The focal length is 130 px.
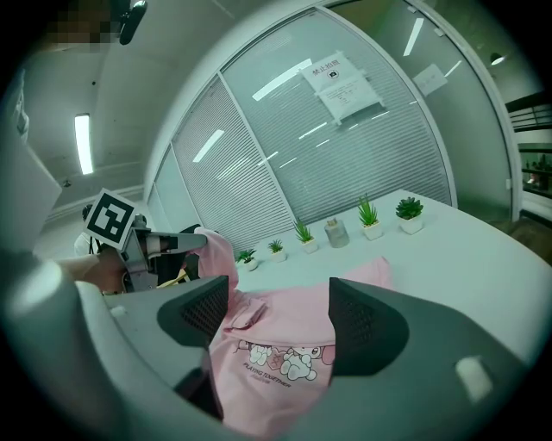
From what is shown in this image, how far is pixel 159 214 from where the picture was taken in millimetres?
2103

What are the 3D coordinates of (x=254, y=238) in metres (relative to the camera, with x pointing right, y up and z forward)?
(-0.201, -0.206, 1.160)

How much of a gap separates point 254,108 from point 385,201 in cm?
106.8

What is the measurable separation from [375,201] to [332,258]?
469 millimetres

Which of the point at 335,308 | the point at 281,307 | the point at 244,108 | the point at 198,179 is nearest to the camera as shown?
the point at 335,308

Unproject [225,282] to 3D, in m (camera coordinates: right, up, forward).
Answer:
(-0.038, -0.049, 0.086)

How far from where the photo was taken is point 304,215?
0.911m

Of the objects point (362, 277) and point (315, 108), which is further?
point (315, 108)

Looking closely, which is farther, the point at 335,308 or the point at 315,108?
the point at 315,108

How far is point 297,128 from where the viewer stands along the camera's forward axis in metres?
0.759

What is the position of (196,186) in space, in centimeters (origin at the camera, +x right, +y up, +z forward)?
(-92.1, 33.2, 133.1)

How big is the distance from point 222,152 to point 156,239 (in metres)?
1.127

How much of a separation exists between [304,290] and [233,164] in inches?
41.90

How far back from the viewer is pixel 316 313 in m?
0.194

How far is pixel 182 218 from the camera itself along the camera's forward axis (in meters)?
1.680

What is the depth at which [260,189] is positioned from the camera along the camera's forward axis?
997mm

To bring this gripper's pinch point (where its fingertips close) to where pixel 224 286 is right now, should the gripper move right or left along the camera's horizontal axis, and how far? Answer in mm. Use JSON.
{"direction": "left", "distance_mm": 31}

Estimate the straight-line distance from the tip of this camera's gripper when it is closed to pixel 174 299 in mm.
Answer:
75

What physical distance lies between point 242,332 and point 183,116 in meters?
1.973

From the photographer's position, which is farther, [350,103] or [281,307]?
[350,103]

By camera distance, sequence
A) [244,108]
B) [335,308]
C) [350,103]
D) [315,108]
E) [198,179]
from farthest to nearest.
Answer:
[198,179] > [244,108] > [315,108] > [350,103] > [335,308]

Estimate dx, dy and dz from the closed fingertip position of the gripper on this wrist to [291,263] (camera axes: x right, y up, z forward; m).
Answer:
(0.057, -0.122, 0.344)

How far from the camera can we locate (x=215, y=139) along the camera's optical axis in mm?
1039

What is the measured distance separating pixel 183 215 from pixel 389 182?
7.479 ft

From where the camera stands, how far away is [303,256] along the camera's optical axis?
466 mm

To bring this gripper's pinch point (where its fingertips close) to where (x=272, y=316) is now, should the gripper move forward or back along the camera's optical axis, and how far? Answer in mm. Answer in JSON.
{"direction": "forward", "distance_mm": 119}

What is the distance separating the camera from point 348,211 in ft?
2.215
